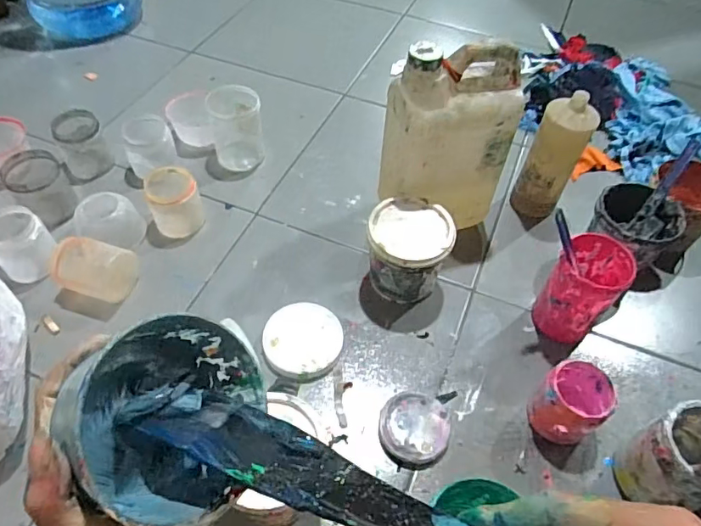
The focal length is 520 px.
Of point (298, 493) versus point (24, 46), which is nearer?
point (298, 493)

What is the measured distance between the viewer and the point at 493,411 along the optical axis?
731 mm

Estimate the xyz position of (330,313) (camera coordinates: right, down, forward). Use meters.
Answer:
(-0.031, 0.077, 0.797)

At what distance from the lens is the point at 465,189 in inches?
32.73

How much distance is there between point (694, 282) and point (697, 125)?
1.257ft

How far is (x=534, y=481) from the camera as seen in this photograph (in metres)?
0.668

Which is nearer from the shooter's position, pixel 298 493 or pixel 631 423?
pixel 298 493

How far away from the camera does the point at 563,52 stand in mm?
1264

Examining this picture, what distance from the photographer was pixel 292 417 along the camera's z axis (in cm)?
59.0

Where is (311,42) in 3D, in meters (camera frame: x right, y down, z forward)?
(-0.099, -0.553, 1.307)

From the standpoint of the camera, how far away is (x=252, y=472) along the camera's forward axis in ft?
0.849

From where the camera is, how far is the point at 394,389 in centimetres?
74.0

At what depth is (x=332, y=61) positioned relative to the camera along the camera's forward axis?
1255 millimetres

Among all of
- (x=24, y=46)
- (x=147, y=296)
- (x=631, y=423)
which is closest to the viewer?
(x=631, y=423)

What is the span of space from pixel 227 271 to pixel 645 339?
694mm

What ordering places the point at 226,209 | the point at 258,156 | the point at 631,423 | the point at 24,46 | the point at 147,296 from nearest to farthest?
the point at 631,423, the point at 147,296, the point at 226,209, the point at 258,156, the point at 24,46

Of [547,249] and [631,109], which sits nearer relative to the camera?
[547,249]

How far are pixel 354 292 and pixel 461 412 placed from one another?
0.809 ft

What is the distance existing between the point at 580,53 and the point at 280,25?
2.457 feet

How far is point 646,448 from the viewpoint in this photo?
0.610 meters

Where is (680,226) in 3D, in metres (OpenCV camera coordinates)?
(0.505, -0.055, 0.798)

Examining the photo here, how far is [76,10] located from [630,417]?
4.730 feet

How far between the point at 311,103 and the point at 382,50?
268 millimetres
